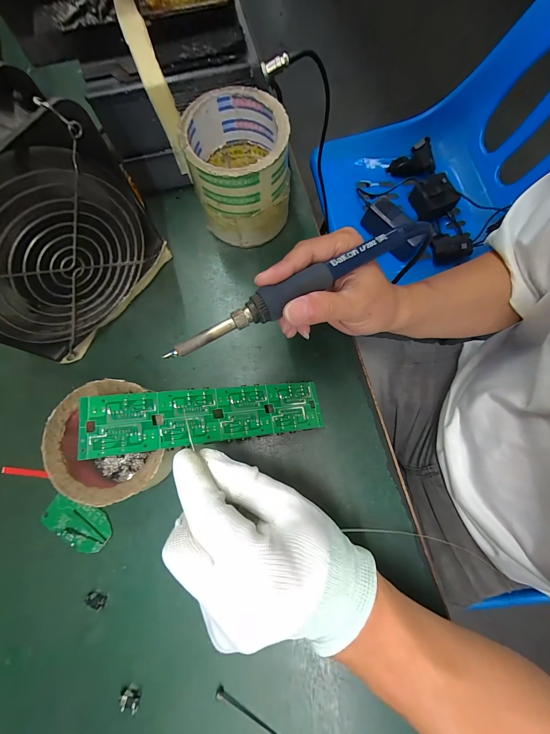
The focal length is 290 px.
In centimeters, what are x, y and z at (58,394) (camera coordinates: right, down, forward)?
(-20.1, 2.5, 27.5)

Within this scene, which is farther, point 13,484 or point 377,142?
point 377,142

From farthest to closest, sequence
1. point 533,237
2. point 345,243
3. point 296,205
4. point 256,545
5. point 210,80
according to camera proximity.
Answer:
point 296,205
point 533,237
point 210,80
point 345,243
point 256,545

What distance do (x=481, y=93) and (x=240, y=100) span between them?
0.678 metres

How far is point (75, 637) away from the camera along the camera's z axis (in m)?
0.231

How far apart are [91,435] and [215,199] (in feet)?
0.685

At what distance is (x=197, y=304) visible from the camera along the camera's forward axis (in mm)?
295

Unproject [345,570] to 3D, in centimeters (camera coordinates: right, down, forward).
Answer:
(4.0, 11.4, 16.5)

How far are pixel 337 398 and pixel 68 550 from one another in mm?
261

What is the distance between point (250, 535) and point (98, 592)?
192mm

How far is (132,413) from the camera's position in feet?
0.681

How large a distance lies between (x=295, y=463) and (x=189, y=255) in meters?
0.235

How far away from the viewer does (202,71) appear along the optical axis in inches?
9.05

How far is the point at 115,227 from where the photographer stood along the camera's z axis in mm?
234

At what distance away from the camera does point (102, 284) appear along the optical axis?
0.254m

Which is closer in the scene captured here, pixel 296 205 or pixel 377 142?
pixel 296 205

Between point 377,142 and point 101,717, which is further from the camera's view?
point 377,142

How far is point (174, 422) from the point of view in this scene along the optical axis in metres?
0.216

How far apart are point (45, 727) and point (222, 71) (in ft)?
1.692

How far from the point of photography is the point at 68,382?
0.275 meters

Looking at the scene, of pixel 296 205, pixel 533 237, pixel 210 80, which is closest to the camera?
pixel 210 80

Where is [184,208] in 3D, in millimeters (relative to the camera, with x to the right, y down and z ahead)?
(-101, -176, 327)

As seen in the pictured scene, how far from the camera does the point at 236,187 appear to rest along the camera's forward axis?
0.768 ft
